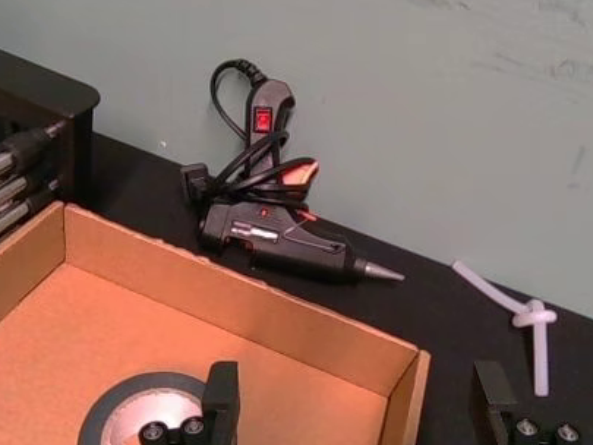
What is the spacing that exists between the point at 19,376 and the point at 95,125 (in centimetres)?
21.6

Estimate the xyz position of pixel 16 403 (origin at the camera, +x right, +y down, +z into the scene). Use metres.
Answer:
(-0.120, 0.078, 0.257)

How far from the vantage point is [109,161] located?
408 millimetres

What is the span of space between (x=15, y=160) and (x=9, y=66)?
0.066 meters

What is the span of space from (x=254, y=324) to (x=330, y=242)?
72 millimetres

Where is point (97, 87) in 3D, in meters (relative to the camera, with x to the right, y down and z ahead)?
(-0.138, -0.095, 0.408)

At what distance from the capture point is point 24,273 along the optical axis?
292mm

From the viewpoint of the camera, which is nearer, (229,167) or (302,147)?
(229,167)

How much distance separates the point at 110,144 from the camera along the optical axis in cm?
42.3

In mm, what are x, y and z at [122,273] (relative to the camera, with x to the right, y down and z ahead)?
(-92, 27, 313)

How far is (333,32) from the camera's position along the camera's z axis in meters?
0.325

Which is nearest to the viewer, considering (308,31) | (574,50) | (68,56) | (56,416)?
(56,416)

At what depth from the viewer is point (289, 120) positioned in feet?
1.203

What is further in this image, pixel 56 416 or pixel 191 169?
pixel 191 169

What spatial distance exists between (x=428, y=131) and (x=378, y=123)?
30 millimetres

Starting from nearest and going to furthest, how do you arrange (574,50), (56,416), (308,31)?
(56,416) < (574,50) < (308,31)

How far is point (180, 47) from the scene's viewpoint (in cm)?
36.6

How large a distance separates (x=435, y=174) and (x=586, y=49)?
11.1 centimetres

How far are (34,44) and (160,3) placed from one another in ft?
0.367

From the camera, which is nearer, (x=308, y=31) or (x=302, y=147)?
(x=308, y=31)

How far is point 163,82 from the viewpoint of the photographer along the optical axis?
1.267 ft

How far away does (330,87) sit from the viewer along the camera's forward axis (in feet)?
1.130

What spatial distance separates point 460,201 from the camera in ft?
1.177
